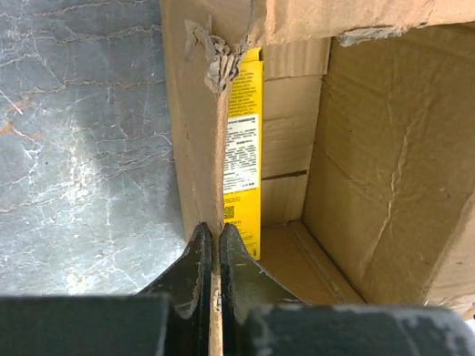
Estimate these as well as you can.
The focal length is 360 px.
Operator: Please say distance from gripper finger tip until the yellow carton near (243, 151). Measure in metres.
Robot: The fingertips are 0.090 m from the yellow carton near (243, 151).
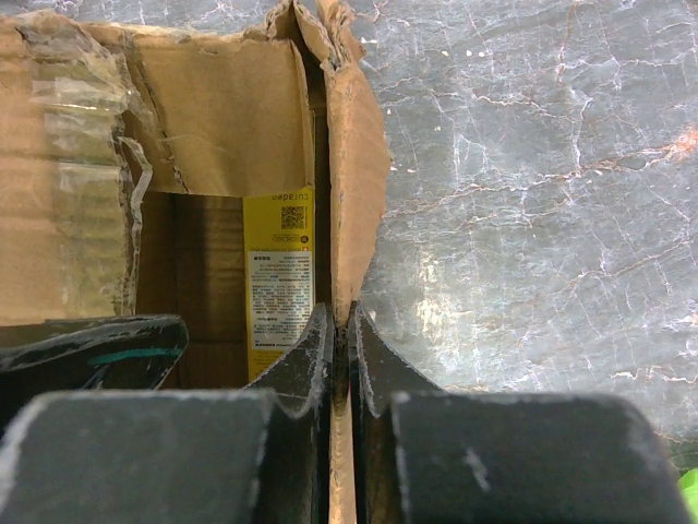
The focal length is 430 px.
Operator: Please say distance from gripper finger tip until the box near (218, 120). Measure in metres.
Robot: The fingertips are 0.076 m from the box near (218, 120).
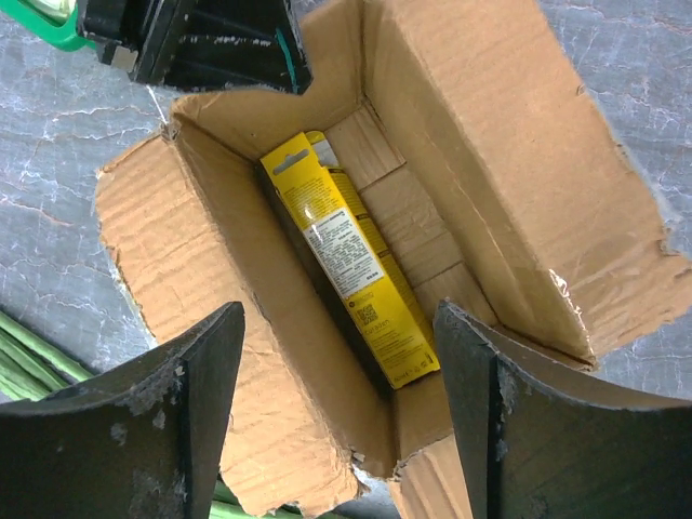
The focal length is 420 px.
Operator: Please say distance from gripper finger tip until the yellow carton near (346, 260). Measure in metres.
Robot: The fingertips are 0.138 m from the yellow carton near (346, 260).
